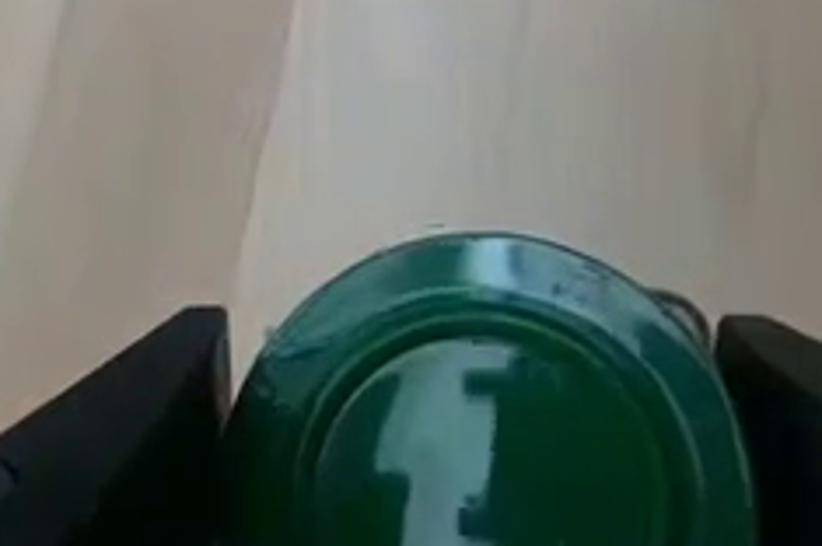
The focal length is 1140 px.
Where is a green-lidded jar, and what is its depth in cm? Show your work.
Location: (484, 449)
Endpoints: (225, 511), (750, 511)
Size in the image = 750 - 225 = 525 px
Physical size ≈ 4.2 cm
Distance from the camera = focal length * physical size / size in the image = 1140 * 4.2 / 525 = 9.1 cm
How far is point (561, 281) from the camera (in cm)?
9.3
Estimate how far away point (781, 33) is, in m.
0.222
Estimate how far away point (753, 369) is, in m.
0.095
